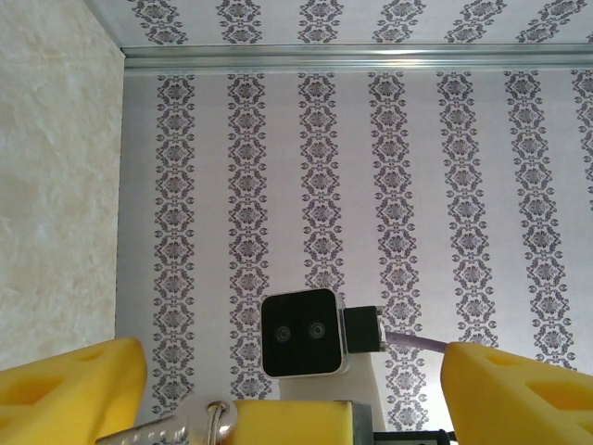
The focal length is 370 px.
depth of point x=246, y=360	24.7 inches
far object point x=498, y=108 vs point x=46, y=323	point x=498, y=108
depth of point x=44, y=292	15.6 inches
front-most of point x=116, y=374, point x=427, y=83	point x=116, y=374
